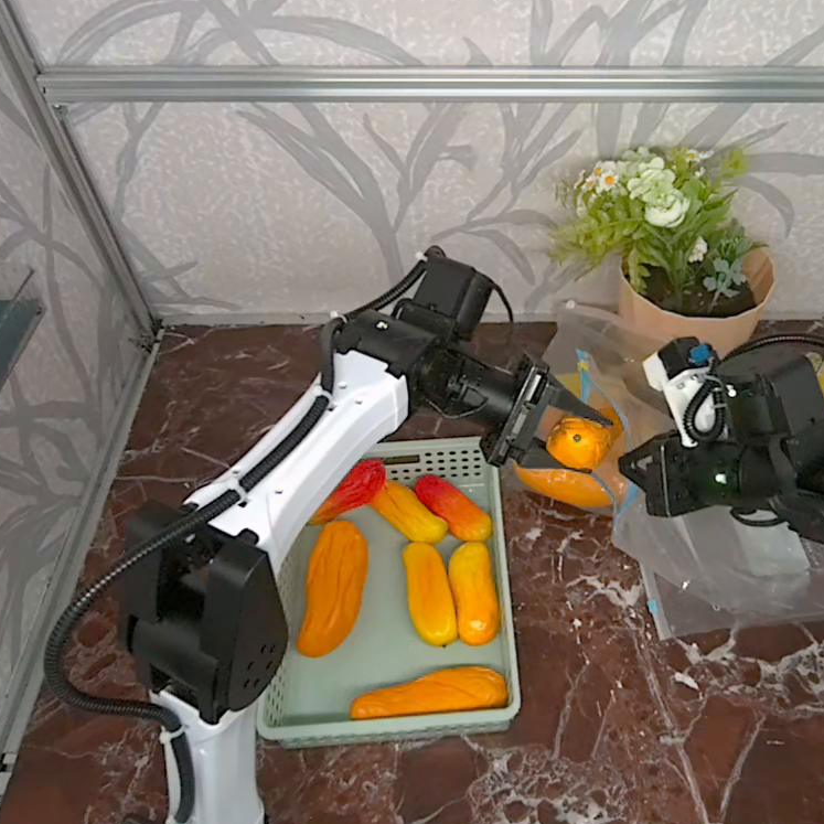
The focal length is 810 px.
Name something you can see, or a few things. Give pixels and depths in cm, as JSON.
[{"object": "orange mango right side", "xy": [471, 573], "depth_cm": 91.4}, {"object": "potted artificial plant", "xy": [661, 215], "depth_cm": 92.3}, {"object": "large orange mango", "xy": [336, 566], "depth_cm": 90.5}]
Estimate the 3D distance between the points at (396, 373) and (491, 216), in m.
0.583
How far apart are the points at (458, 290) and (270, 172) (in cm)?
51.0
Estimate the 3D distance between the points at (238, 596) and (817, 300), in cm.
104.3
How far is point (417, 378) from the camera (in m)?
0.629
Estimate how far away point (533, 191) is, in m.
1.106
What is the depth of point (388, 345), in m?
0.633
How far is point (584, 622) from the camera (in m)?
0.925
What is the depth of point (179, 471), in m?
1.060
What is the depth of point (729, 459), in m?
0.649
